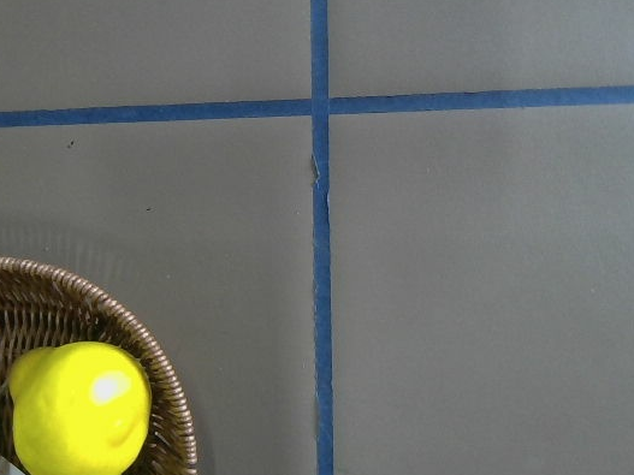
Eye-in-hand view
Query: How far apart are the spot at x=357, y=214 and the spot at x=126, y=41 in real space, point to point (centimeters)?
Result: 18.0 centimetres
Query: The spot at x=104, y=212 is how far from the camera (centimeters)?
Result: 34.8 centimetres
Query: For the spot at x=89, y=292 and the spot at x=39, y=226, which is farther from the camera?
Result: the spot at x=39, y=226
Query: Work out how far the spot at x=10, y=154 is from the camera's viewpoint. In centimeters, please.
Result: 34.9 centimetres
